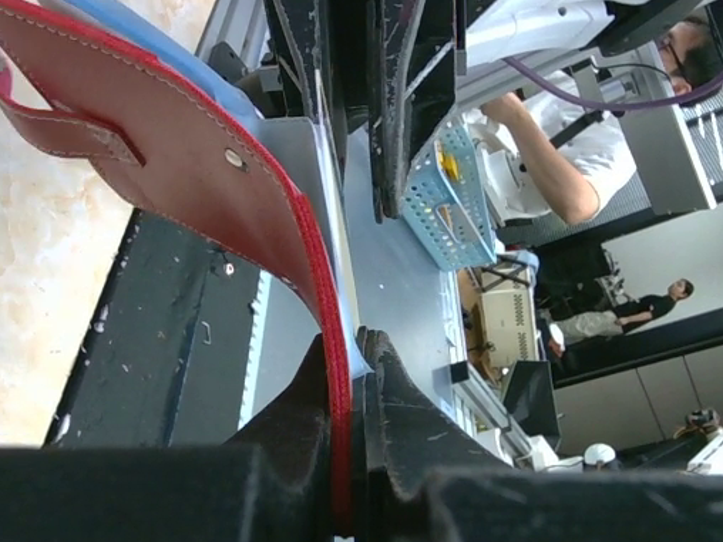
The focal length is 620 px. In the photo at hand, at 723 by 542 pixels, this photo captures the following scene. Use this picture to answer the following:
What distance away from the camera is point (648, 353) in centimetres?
408.5

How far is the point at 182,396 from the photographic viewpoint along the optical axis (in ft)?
1.170

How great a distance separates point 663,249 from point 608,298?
0.530 m

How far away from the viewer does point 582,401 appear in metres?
4.326

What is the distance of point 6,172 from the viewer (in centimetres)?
30.4

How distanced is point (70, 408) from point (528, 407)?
9.062 ft

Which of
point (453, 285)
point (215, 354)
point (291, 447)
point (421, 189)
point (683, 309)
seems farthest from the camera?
point (683, 309)

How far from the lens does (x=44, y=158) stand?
33.0 cm

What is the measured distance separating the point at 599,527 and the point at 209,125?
0.358 feet

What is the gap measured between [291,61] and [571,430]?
4.665 m

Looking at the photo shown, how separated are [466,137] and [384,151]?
0.930 m

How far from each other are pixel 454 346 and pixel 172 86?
2.606 feet

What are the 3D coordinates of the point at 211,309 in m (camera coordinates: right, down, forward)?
(-0.100, 0.025, 0.407)

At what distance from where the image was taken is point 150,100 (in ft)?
0.427

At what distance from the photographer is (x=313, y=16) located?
0.595ft

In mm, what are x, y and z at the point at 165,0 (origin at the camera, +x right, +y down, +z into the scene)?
(-162, -223, 501)

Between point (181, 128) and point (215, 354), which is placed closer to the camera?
point (181, 128)

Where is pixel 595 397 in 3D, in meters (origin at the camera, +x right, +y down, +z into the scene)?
(1.624, 0.879, 4.287)

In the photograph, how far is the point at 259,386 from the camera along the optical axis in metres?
0.431

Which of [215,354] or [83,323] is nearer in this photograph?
[83,323]

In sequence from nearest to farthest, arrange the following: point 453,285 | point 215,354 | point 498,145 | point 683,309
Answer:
point 215,354 < point 453,285 < point 498,145 < point 683,309

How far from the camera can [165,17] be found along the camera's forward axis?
0.491m

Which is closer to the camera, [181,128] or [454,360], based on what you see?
[181,128]
